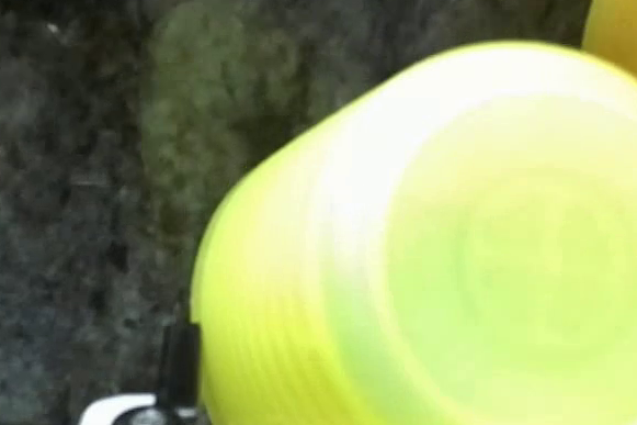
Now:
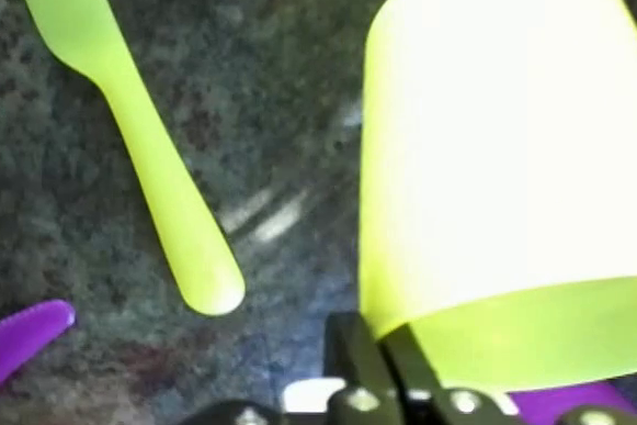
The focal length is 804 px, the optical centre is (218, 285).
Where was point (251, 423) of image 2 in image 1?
moved
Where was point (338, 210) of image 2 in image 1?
hidden
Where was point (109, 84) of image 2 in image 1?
out of view
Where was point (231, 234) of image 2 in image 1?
out of view
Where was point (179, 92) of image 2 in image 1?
out of view
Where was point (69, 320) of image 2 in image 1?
out of view
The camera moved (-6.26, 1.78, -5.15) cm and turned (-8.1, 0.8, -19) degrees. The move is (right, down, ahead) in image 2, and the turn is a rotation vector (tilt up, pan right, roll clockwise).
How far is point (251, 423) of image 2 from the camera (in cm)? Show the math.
In image 1: it moved, so can't triangulate
Estimated depth: about 11.9 cm
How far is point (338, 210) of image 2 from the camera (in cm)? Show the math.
In image 1: hidden, so can't triangulate
Estimated depth: about 27.4 cm
